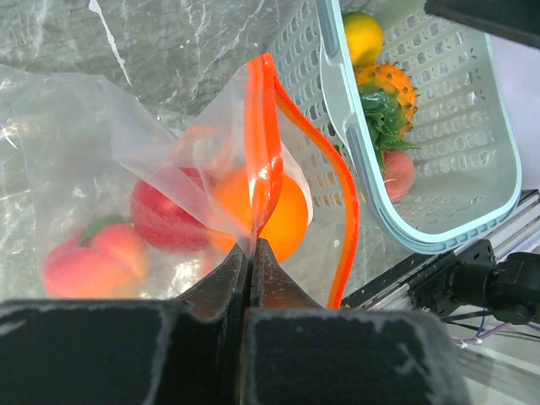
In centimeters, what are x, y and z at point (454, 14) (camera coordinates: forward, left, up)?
(19.0, -10.8, 11.1)

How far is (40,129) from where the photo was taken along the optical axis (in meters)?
0.310

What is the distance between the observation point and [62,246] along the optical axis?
0.306 meters

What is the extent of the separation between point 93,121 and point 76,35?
0.285ft

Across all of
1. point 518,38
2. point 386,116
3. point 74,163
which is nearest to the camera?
point 518,38

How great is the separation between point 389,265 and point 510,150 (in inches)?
8.55

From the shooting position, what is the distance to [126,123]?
0.336m

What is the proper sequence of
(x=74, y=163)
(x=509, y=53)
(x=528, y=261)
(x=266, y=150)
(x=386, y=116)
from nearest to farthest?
1. (x=266, y=150)
2. (x=74, y=163)
3. (x=386, y=116)
4. (x=528, y=261)
5. (x=509, y=53)

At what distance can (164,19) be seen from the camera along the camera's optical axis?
1.196 ft

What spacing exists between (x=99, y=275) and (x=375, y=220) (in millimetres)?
233

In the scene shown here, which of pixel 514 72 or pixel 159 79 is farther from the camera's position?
pixel 514 72

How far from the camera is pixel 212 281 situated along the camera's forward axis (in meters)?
0.092

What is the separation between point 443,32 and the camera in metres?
0.357

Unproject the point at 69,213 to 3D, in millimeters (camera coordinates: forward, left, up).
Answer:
(316, 192, -9)

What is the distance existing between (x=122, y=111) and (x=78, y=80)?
0.050 m

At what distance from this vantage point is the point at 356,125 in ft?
0.858

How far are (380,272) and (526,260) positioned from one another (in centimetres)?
18.1

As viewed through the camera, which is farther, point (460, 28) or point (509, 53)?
point (509, 53)

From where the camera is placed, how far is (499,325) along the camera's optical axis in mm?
546

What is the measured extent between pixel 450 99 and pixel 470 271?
10.29 inches

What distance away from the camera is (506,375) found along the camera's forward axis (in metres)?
0.950

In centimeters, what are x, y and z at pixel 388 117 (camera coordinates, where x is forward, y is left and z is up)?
(35.1, -12.7, 9.3)

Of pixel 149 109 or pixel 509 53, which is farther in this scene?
pixel 509 53
